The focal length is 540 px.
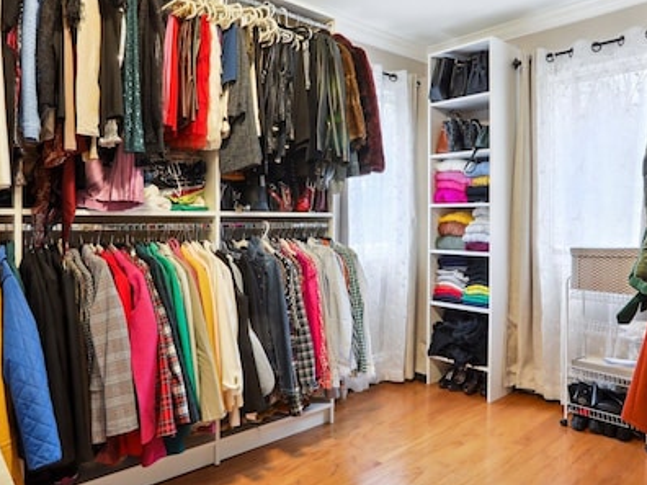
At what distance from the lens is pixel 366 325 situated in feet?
9.32

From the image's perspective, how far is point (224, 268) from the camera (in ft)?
7.51

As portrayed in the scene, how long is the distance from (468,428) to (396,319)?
36.5 inches

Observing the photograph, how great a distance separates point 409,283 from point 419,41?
5.76ft

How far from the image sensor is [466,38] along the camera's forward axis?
3.73 metres

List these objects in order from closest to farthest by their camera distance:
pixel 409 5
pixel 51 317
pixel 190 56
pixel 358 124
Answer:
pixel 51 317
pixel 190 56
pixel 358 124
pixel 409 5

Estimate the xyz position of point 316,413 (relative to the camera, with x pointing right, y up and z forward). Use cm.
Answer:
(-4, -91, 297)

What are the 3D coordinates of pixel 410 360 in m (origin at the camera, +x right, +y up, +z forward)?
(0.61, -0.81, 3.79)

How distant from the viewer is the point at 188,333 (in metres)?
2.10

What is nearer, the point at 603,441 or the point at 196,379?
the point at 196,379

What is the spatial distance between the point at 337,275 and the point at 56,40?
1553mm

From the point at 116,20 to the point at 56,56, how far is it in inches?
10.1

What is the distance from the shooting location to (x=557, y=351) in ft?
10.8

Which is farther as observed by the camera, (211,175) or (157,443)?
(211,175)

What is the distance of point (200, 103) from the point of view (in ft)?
7.12

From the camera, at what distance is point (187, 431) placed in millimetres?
2166

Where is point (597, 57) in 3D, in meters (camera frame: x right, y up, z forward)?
(1.56, 1.06, 3.00)

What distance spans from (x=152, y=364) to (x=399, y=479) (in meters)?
1.19

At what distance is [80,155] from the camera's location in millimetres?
1973

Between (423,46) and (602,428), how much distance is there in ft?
9.03

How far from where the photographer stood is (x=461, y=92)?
3.45 m

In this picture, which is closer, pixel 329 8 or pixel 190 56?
pixel 190 56

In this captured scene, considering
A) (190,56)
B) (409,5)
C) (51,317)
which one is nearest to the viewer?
(51,317)
